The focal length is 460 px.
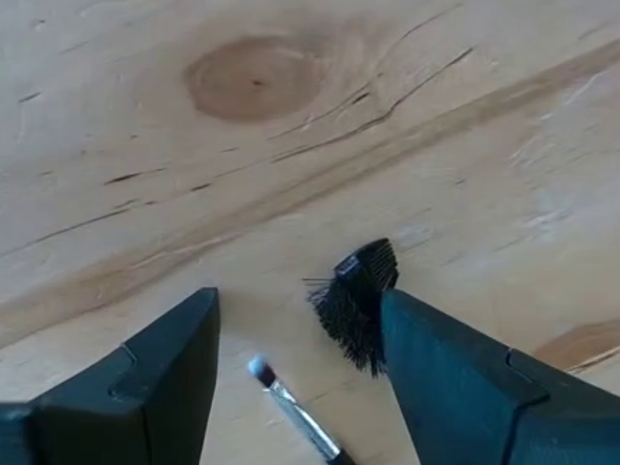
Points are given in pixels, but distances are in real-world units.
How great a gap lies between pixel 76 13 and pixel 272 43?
36mm

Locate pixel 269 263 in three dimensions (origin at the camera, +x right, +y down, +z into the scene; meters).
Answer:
(-0.009, 0.007, 0.105)

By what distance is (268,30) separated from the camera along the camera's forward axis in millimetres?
87

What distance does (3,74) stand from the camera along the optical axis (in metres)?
0.08

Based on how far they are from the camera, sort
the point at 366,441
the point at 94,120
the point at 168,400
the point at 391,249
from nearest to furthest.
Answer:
the point at 168,400
the point at 94,120
the point at 391,249
the point at 366,441

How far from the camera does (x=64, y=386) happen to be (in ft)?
0.19

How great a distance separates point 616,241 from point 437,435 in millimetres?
80

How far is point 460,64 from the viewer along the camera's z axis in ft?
0.33

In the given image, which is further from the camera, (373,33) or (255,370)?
(255,370)

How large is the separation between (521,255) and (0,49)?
0.404ft

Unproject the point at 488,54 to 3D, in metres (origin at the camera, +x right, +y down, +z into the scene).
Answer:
(0.037, -0.037, 0.100)

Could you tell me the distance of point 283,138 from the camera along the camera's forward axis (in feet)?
0.31

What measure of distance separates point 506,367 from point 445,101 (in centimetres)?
5.7

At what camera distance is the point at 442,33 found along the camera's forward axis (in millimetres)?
96

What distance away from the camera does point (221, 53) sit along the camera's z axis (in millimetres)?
87

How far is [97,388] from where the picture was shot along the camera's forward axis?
57mm

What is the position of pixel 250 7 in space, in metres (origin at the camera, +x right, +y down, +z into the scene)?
(-0.011, -0.042, 0.085)

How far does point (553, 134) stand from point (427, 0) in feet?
0.14

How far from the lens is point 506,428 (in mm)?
64

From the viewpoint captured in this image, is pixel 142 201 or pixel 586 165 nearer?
pixel 142 201

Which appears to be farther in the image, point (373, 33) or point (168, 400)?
point (373, 33)

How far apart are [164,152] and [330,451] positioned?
0.308 feet

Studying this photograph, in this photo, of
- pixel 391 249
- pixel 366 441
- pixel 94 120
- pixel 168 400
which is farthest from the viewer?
pixel 366 441
